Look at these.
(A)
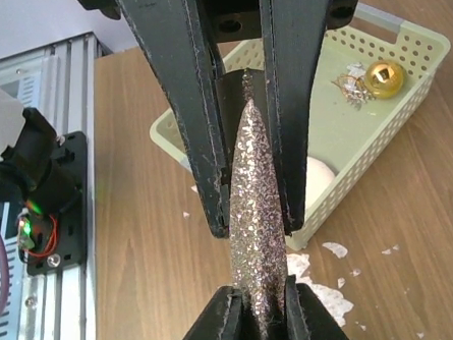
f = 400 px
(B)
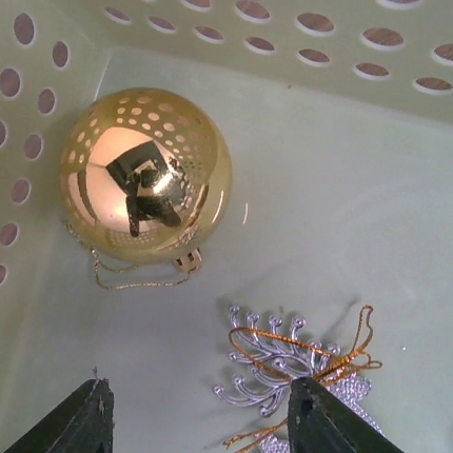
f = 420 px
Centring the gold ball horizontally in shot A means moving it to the left.
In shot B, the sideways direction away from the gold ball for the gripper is right.
